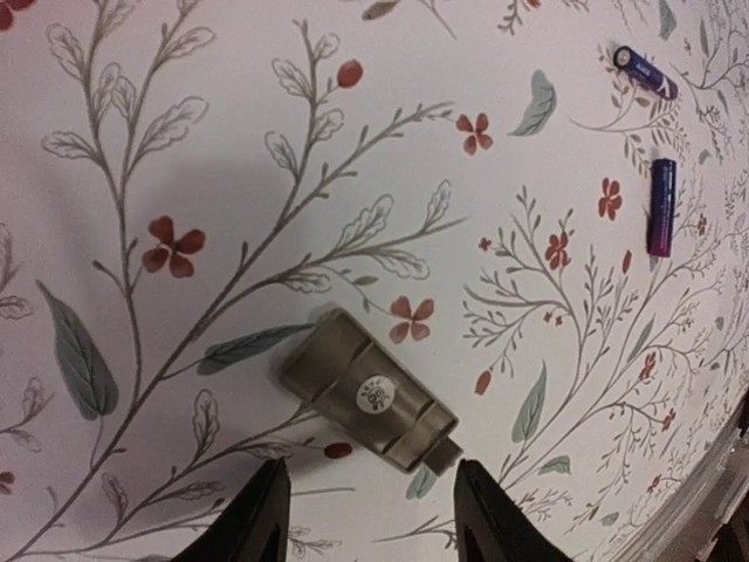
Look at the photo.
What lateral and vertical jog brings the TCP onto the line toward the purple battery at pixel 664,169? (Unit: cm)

12.6 cm to the right / 7.1 cm up

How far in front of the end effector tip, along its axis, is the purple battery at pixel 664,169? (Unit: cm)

about 8.2 cm

